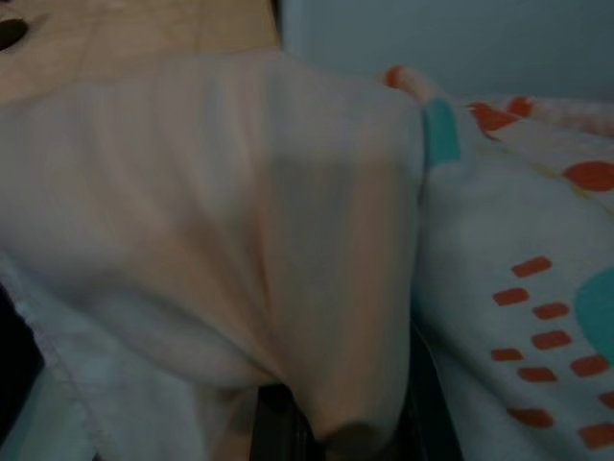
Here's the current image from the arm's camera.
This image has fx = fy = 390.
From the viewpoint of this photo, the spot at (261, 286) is 0.069 m away.
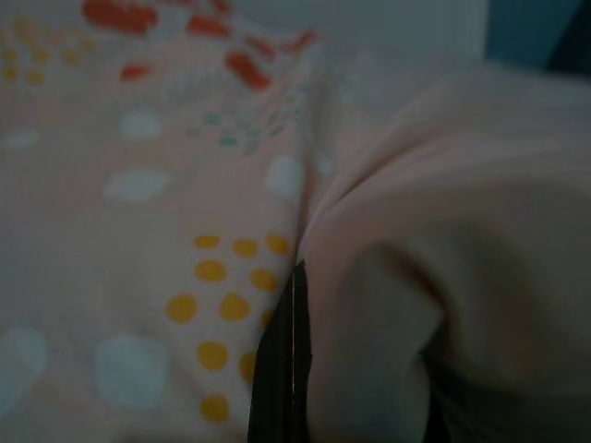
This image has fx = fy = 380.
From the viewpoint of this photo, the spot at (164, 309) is 0.088 m away.
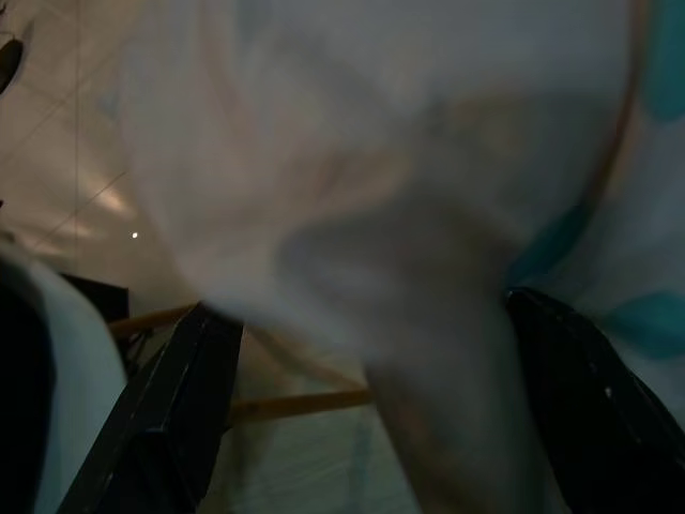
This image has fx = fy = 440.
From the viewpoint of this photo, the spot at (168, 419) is 0.069 m away.
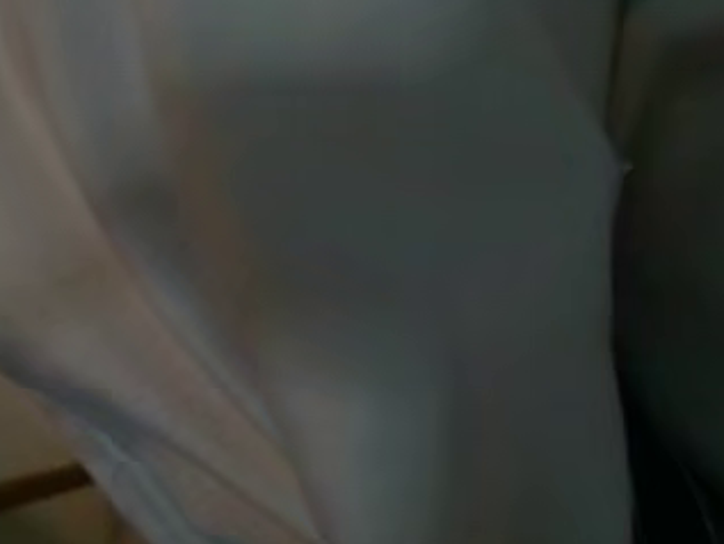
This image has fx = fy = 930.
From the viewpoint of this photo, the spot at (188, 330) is 0.084 m away.
